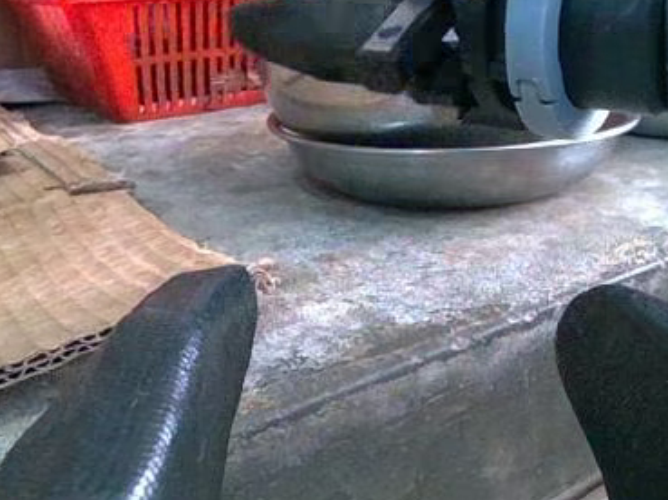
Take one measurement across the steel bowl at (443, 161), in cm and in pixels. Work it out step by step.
True span ~ 12.5 cm
Edges: (299, 162), (603, 160)
Span in pixels = sqrt((603 - 299)**2 + (162 - 160)**2) = 304 px
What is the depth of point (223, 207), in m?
0.310
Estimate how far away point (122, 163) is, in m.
0.388
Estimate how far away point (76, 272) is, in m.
0.229
